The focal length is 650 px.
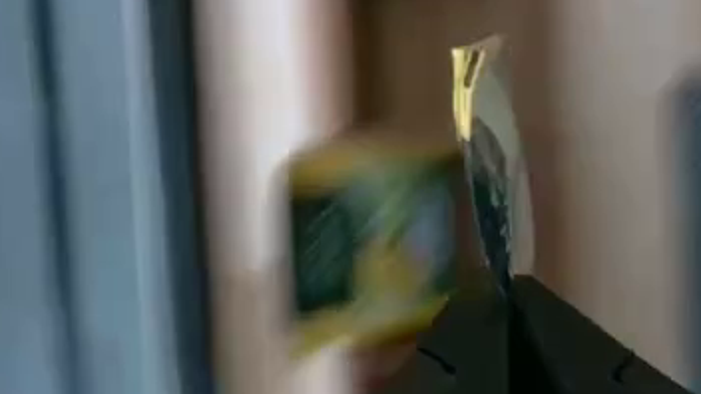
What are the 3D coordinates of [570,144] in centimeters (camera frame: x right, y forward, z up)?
(8.5, 23.9, 2.0)

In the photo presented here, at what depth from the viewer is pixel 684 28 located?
218 millimetres

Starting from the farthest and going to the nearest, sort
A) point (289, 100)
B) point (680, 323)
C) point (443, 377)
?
point (289, 100) → point (680, 323) → point (443, 377)

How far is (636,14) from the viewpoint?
22.5 cm

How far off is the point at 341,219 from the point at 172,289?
4.98 inches

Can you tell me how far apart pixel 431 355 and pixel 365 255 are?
0.15 metres

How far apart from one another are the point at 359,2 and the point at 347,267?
10.7cm

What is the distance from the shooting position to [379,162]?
0.750 feet

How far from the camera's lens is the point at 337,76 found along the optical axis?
24.6 cm

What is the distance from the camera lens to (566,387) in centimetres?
6.7

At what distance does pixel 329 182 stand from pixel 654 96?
0.12m

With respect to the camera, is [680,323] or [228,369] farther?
[228,369]

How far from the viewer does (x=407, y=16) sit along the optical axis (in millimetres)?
263

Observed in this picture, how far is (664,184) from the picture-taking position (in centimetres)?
22.3

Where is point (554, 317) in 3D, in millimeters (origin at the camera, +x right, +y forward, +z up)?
(27, 84, -16)

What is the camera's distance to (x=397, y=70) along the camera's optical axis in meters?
0.27

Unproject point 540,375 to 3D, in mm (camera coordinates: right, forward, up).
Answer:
(23, 77, -22)

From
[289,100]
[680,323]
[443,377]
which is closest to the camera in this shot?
[443,377]

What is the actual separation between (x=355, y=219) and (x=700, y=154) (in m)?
0.13

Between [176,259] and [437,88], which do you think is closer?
[437,88]

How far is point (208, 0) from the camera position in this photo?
0.32 meters

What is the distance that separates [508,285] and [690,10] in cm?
17.5

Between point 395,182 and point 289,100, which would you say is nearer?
point 395,182
